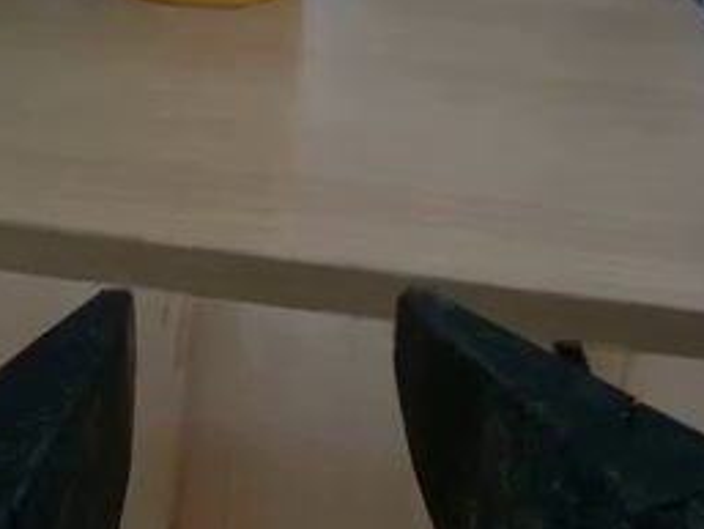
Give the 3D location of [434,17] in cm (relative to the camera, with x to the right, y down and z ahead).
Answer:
(2.4, -7.4, 27.0)

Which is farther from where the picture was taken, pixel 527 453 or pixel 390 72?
pixel 390 72

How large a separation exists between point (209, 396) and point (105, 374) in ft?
0.82

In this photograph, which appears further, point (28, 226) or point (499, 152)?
point (499, 152)

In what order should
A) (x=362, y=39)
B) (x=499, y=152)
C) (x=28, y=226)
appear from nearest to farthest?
(x=28, y=226) → (x=499, y=152) → (x=362, y=39)

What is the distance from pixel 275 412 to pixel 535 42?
0.16 meters

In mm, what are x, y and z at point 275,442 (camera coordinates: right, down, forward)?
(-28, 62, 318)

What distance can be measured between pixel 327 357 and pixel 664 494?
293 millimetres

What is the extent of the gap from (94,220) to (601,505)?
0.11 metres

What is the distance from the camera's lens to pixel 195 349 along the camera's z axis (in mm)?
343

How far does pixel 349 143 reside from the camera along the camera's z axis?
0.20 meters

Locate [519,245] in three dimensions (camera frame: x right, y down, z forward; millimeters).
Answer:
(32, -4, 182)

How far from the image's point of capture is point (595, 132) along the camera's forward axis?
0.23m

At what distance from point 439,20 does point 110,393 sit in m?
0.21

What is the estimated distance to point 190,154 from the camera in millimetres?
184

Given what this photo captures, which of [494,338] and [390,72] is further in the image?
[390,72]

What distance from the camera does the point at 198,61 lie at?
0.22 meters

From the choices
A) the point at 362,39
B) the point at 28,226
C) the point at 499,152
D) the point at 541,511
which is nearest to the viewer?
the point at 541,511

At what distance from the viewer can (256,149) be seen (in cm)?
19.1

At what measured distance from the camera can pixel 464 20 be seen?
0.27 metres

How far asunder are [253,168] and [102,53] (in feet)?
0.20

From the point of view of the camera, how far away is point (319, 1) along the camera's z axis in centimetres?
26.4

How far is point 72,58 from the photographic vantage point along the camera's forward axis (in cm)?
20.8
